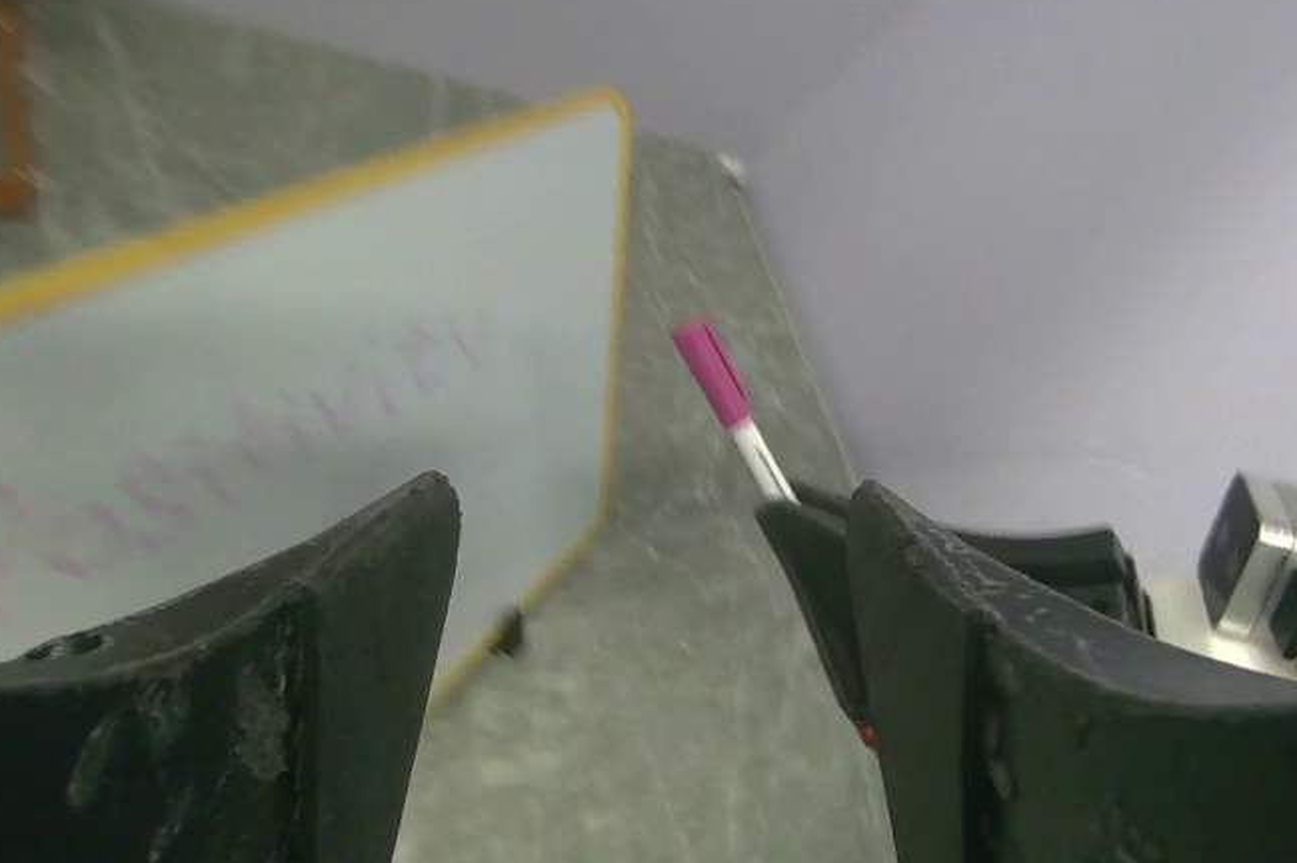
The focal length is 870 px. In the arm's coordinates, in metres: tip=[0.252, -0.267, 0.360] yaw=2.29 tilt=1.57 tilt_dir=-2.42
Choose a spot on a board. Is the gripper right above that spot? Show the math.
Board: pixel (126, 418)
Spot straight below the gripper: (149, 830)
Error right in the picture ≈ -0.077 m
Error up in the picture ≈ 0.059 m
Picture right, in the arm's axes = (cos(yaw), sin(yaw)) = (cos(2.29), sin(2.29)) = (-0.659, 0.752)
Picture up, in the arm's axes = (-sin(yaw), cos(yaw)) = (-0.752, -0.659)
Move = error right × picture right + error up × picture up = -0.077 × (-0.659, 0.752) + 0.059 × (-0.752, -0.659) = (0.006, -0.097) m
Target = tip + move = (0.252, -0.267) + (0.006, -0.097) = (0.258, -0.364) m
Length of the move = √(0.006² + (-0.097)²) = 0.097 m
Lined up (within 0.02 m)? 0.097 ≥ 0.02, so no
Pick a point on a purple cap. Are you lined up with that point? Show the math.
Purple cap: pixel (698, 342)
Spot straight below the gripper: (149, 830)
Error right in the picture ≈ 0.066 m
Error up in the picture ≈ 0.121 m
Picture right, in the arm's axes = (cos(yaw), sin(yaw)) = (cos(2.29), sin(2.29)) = (-0.659, 0.752)
Picture up, in the arm's axes = (-sin(yaw), cos(yaw)) = (-0.752, -0.659)
Move = error right × picture right + error up × picture up = 0.066 × (-0.659, 0.752) + 0.121 × (-0.752, -0.659) = (-0.134, -0.030) m
Target = tip + move = (0.252, -0.267) + (-0.134, -0.030) = (0.118, -0.297) m
Length of the move = √((-0.134)² + (-0.030)²) = 0.137 m
Lined up (within 0.02 m)? 0.137 ≥ 0.02, so no
